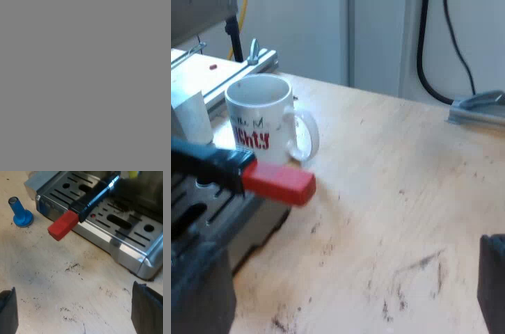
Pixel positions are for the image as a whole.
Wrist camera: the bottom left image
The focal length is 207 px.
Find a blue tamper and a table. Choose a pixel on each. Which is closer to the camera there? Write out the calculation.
Blue tamper: pixel (21, 214), depth ≈ 51.0 cm
Table: pixel (45, 273), depth ≈ 45.5 cm
Compare the depths: 45.5 < 51.0
Closer: table
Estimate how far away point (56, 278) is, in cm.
44.5
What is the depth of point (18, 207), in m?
0.490
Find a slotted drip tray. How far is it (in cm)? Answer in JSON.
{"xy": [124, 225], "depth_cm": 42.1}
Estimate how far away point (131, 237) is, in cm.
39.8
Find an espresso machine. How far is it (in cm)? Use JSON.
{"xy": [159, 244], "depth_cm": 38.2}
